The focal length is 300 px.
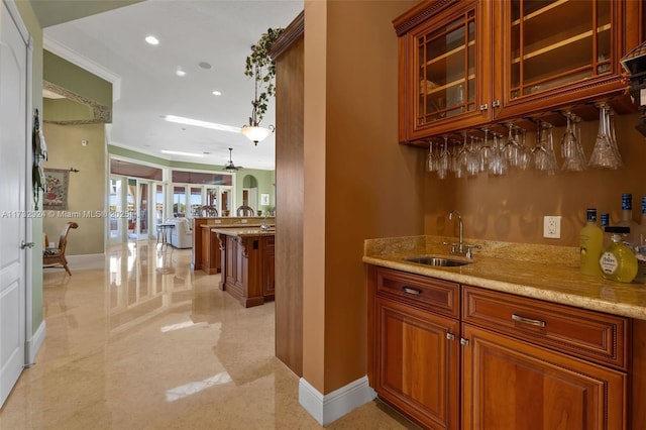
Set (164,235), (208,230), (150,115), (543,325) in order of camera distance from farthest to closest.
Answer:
1. (164,235)
2. (150,115)
3. (208,230)
4. (543,325)

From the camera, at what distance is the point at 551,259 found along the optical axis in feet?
5.65

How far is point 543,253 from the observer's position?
175 cm

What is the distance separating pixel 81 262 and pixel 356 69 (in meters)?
7.70

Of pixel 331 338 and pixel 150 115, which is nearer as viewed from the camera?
pixel 331 338

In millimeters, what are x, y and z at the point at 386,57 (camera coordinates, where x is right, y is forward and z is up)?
(420, 1996, 1051)

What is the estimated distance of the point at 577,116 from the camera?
155 centimetres

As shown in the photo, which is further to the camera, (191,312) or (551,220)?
(191,312)

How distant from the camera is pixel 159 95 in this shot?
19.0 ft

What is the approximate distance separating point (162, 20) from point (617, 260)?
4.53m

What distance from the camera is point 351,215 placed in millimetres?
1836

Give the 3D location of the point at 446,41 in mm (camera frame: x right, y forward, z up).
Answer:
(769, 1866, 1077)

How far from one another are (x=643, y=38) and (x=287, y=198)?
2027 mm

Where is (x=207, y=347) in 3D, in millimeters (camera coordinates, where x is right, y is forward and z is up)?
(-1032, 2678, -1185)

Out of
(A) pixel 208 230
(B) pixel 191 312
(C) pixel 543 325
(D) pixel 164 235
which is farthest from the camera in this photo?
(D) pixel 164 235

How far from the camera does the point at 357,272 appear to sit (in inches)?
73.8

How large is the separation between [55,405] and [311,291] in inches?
69.3

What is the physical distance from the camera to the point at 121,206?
33.9ft

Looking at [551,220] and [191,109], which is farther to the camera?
[191,109]

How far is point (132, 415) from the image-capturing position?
1794mm

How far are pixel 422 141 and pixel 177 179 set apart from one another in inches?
507

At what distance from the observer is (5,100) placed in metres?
1.91

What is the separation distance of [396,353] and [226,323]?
7.00 feet
